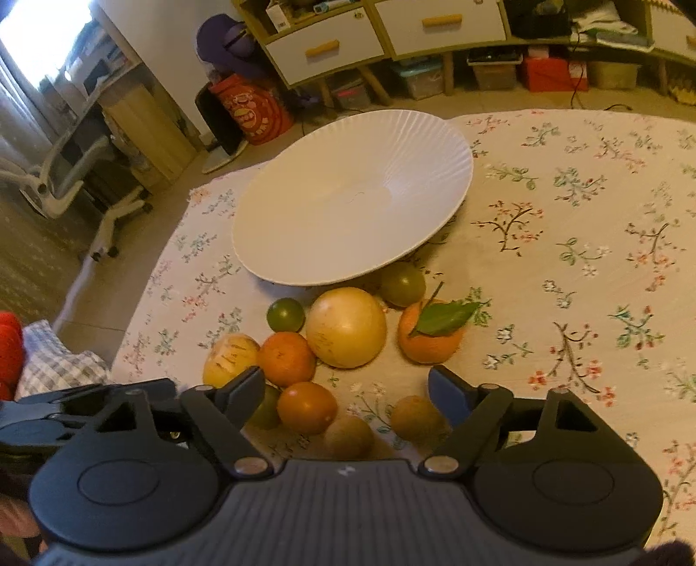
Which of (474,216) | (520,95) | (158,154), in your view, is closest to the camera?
(474,216)

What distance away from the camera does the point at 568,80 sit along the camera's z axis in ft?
2.205

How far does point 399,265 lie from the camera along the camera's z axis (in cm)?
20.8

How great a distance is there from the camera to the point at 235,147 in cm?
127.1

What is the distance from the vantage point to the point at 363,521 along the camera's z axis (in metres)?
0.043

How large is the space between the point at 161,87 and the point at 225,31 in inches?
28.72

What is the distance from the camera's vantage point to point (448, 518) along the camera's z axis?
1.65 inches

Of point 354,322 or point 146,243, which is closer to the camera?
point 354,322

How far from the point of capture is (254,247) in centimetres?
25.8

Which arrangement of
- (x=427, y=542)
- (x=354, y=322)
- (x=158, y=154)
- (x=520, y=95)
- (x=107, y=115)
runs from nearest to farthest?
(x=427, y=542), (x=354, y=322), (x=520, y=95), (x=107, y=115), (x=158, y=154)

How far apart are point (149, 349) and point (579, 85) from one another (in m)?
1.272

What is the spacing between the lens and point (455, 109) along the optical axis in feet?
2.803

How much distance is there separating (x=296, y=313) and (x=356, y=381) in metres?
0.068

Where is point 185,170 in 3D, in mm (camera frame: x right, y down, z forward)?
(-903, -703, 1566)

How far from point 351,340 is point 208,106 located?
130.6cm

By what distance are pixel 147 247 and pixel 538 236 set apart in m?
1.504

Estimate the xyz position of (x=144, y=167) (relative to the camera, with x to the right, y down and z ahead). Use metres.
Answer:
(-1.110, -0.705, 1.432)

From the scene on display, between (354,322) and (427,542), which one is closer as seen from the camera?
(427,542)

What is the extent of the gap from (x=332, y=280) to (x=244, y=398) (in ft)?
0.340

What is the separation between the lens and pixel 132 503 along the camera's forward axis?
3.8 cm

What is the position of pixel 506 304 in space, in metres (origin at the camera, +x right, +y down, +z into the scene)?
(0.098, 0.006, 0.181)

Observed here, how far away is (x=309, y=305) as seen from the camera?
0.250 metres

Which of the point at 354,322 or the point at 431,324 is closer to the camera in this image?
the point at 431,324
